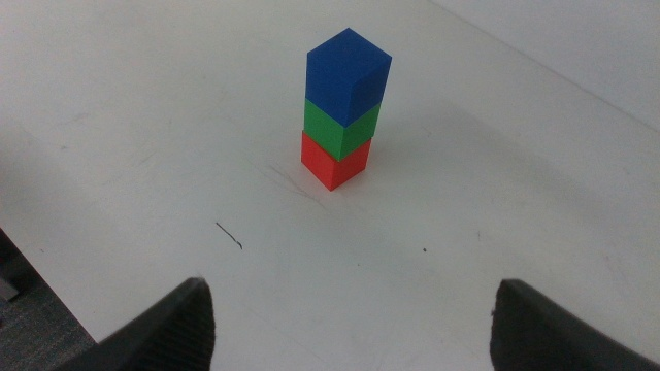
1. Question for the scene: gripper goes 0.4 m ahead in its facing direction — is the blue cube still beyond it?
no
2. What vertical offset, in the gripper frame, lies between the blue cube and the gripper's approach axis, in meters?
up 0.037 m
